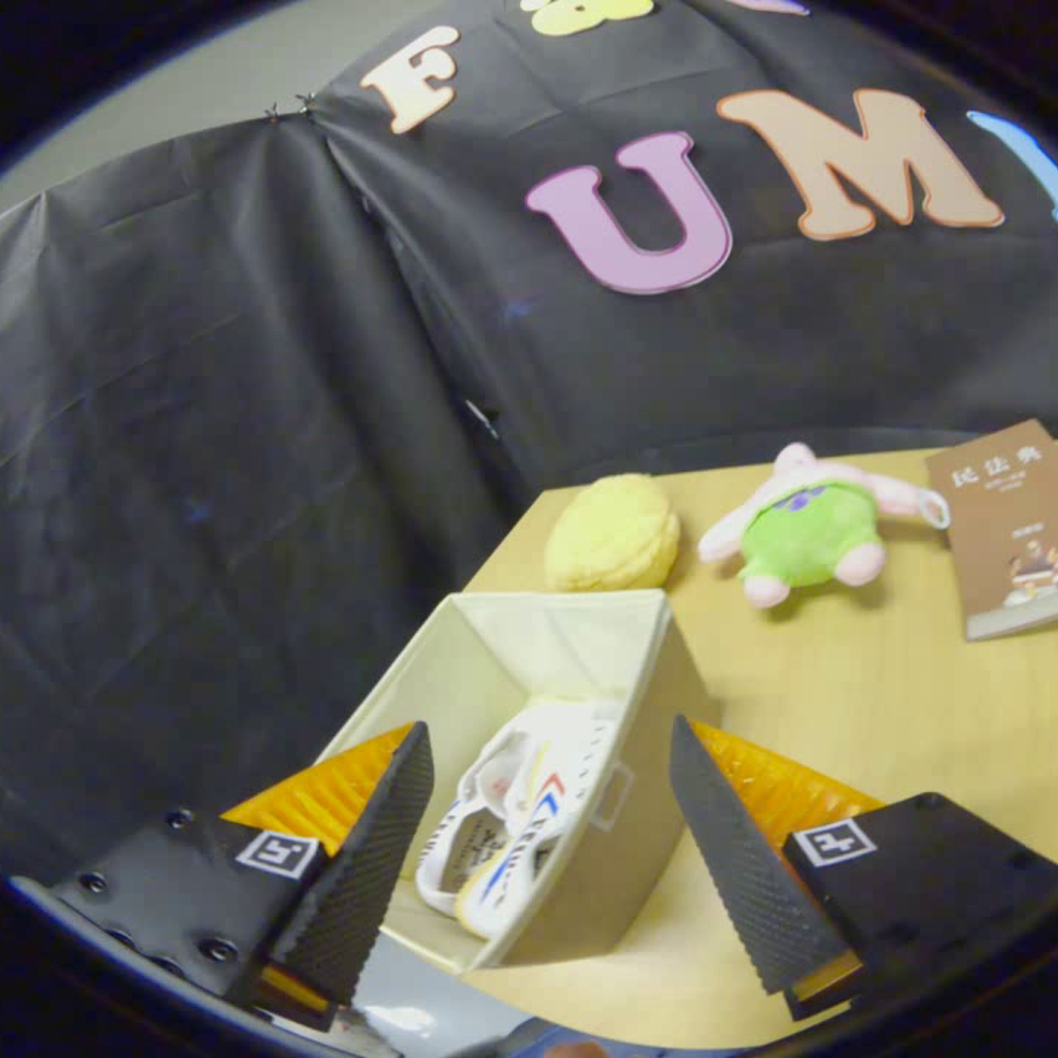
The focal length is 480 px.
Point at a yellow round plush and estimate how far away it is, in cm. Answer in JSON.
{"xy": [612, 545], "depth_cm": 50.5}
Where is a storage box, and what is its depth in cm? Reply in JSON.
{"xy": [515, 648], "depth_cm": 39.0}
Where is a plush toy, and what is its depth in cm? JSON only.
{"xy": [801, 531], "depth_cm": 38.3}
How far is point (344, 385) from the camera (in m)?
0.820
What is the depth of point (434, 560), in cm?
97.8
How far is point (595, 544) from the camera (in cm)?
51.1
